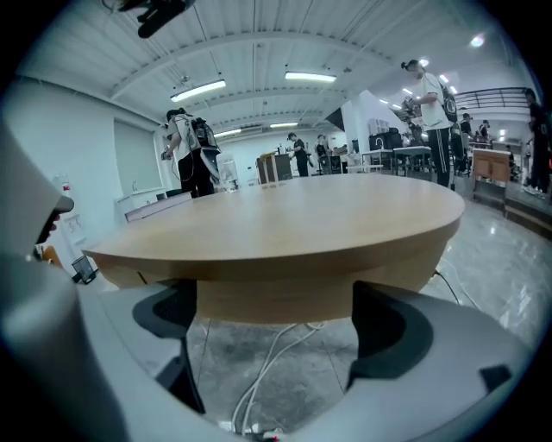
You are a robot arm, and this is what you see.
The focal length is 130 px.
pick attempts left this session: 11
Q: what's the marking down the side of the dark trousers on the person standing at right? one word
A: Stripes
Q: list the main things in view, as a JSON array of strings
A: ["round wooden tabletop", "people", "backpacks", "ceiling lights", "cables", "gripper jaws", "tiled floor", "railing"]
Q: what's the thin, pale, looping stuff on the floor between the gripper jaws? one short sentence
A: Those are cables lying on the floor.
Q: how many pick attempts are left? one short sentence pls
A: There are 11 pick attempts left.
Q: the depth at the table located at (276, 233) in m?
A: 0.07
